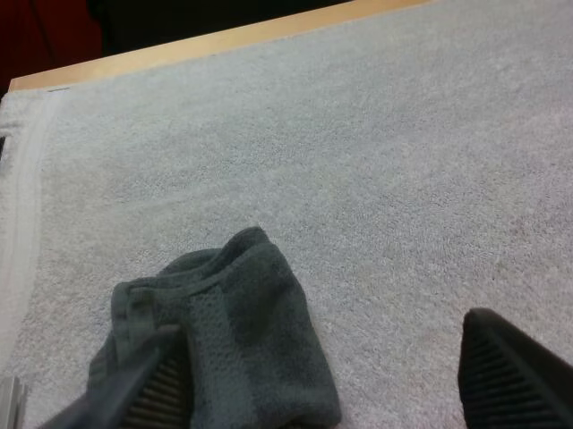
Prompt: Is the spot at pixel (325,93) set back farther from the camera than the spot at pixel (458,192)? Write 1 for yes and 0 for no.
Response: 1

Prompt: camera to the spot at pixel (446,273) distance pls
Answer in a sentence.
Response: The spot at pixel (446,273) sits about 12.8 inches away.

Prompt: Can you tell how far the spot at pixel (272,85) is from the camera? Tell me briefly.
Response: About 18.9 inches.

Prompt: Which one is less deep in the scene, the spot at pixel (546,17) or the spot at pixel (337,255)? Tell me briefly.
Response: The spot at pixel (337,255), it seems.

